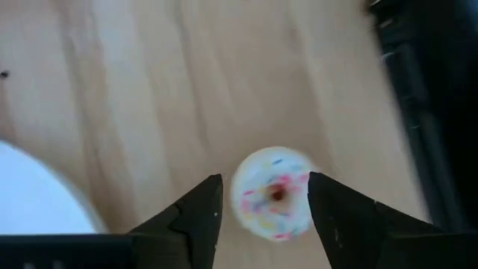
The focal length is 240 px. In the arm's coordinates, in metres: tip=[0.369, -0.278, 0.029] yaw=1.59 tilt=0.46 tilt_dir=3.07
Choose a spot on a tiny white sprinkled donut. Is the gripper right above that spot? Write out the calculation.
Tiny white sprinkled donut: at (271, 209)
Going straight down, the gripper lands at: (258, 176)
Error right in the picture: about 0.007 m
Error up in the picture: about -0.017 m
Picture right, in the arm's axes = (cos(yaw), sin(yaw)) = (cos(1.59), sin(1.59)) = (-0.019, 1.000)
Picture up, in the arm's axes = (-sin(yaw), cos(yaw)) = (-1.000, -0.019)
Move = error right * picture right + error up * picture up = 0.007 * (-0.019, 1.000) + (-0.017) * (-1.000, -0.019) = (0.017, 0.007) m
Target = tip + move = (0.369, -0.278) + (0.017, 0.007) = (0.386, -0.271) m
Distance to move = sqrt(0.017^2 + 0.007^2) = 0.018 m
Lined up (within 0.02 m)? 0.018 < 0.02, so yes
